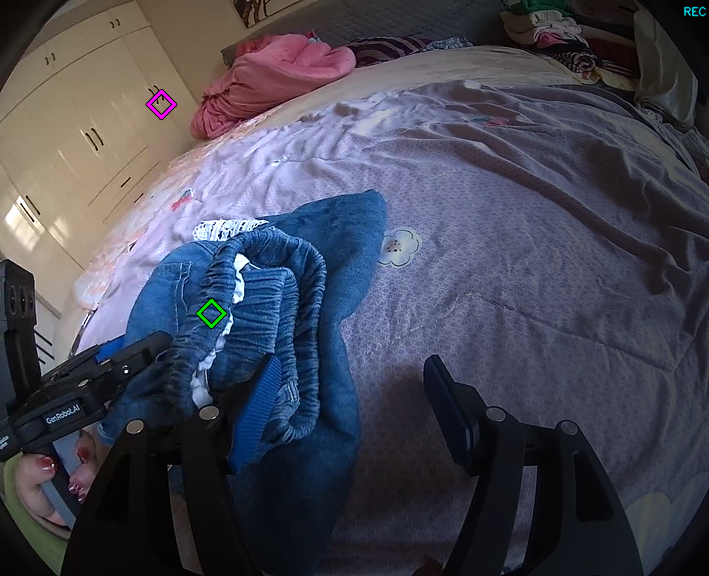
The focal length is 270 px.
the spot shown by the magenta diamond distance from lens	166 cm
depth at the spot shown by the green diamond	11 cm
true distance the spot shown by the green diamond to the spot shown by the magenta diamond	296 cm
